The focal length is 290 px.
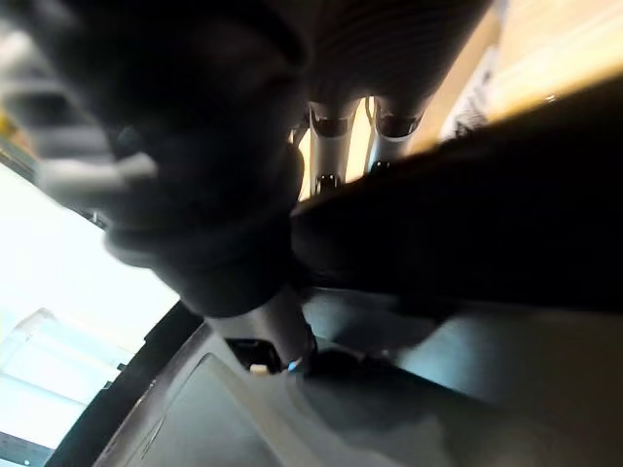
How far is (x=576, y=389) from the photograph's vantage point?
66 mm

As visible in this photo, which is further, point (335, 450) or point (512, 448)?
point (335, 450)

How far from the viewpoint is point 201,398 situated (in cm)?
15.5

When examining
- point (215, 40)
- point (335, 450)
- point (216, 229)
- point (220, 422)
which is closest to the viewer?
point (215, 40)

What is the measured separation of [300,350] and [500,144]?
7.9cm

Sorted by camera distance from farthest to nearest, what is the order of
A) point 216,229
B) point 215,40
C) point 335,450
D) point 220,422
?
1. point 220,422
2. point 335,450
3. point 216,229
4. point 215,40

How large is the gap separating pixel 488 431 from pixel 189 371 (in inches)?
6.59

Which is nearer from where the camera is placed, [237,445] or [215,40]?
[215,40]

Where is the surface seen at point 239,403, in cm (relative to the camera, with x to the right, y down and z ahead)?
(-2.9, 7.2, 13.2)

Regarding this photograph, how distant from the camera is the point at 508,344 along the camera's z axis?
83 mm

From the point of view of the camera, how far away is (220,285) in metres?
0.073

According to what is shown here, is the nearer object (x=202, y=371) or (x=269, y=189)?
(x=269, y=189)

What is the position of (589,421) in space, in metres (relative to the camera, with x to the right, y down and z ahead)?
(0.061, 0.038, 0.060)

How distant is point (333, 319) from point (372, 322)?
0.062 feet

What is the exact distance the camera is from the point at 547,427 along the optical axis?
0.210 feet

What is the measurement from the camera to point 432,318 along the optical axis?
0.341ft

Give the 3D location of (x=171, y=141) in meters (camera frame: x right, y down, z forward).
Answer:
(-0.021, -0.016, 0.046)

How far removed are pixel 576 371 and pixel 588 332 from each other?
0.012 meters

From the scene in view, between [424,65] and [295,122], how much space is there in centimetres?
3.6

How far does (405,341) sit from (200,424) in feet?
0.348

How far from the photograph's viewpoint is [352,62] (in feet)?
0.221

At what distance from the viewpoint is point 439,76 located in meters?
0.076

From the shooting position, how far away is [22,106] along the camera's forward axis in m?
0.045
